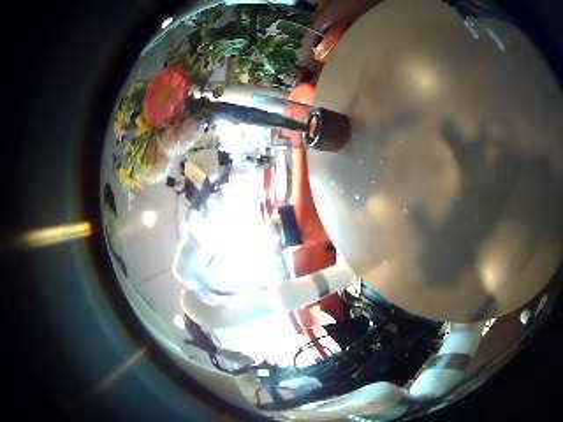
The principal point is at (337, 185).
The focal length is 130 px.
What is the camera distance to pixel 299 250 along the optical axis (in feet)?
4.251

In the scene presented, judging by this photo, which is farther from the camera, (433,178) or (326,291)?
(326,291)

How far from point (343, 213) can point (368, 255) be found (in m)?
0.134

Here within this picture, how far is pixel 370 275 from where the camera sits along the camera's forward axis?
29.2 centimetres

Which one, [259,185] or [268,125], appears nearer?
[268,125]

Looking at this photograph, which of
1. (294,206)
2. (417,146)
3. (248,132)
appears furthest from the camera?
(294,206)

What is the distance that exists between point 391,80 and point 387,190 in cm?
24.2

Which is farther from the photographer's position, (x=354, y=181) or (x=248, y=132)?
(x=354, y=181)

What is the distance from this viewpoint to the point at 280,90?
229.1 cm

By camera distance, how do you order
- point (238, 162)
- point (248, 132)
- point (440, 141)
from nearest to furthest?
point (440, 141)
point (248, 132)
point (238, 162)

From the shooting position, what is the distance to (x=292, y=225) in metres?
1.059

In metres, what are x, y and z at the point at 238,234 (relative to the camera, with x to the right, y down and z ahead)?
(-3.057, 1.497, 3.278)

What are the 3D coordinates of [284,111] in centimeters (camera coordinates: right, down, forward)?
(-11.9, -16.4, 25.4)

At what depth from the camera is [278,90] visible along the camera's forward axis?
2.268 metres

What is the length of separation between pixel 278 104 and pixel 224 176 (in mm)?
325

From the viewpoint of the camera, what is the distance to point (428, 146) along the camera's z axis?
18.7cm

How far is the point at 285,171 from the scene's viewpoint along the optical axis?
1.865 meters

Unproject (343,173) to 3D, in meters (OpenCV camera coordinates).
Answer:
(0.016, -0.036, 0.369)

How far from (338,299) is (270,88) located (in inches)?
160.15

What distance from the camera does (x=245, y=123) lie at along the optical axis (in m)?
0.210

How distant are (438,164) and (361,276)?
0.336 m

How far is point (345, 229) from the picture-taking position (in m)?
0.372

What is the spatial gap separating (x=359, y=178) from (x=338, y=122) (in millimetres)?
156
